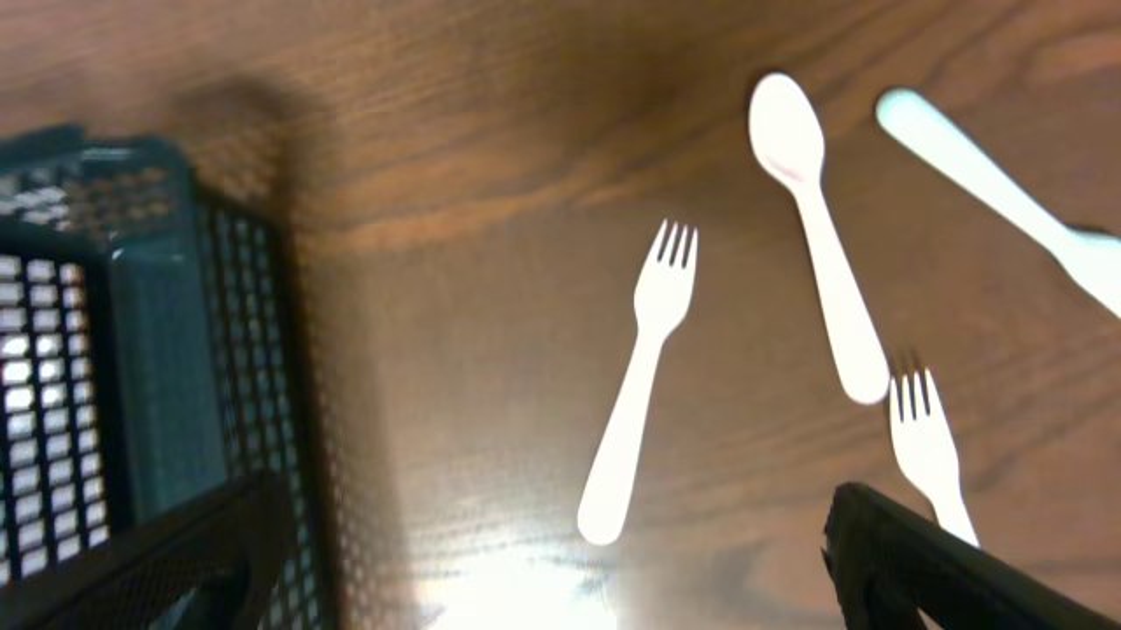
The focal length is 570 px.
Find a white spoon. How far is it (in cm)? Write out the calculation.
Position in the image: (789, 139)
Edges: (763, 77), (884, 396)
Span in the image = sqrt((884 - 763)**2 + (396 - 77)**2) = 341 px
Real span ~ 16.5 cm
Distance = focal length * real span / span in the image = 570 * 16.5 / 341 = 27.6 cm
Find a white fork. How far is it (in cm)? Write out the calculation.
Position in the image: (923, 448)
Edges: (902, 472), (957, 456)
Span in the image = sqrt((957 - 902)**2 + (472 - 456)**2) = 57 px
Real span ~ 2.6 cm
Distance = focal length * real span / span in the image = 570 * 2.6 / 57 = 26.0 cm
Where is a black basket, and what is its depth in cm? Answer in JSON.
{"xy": [153, 401], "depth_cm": 30.5}
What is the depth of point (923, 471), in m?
0.265
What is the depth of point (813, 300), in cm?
27.4
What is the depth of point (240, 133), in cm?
31.1
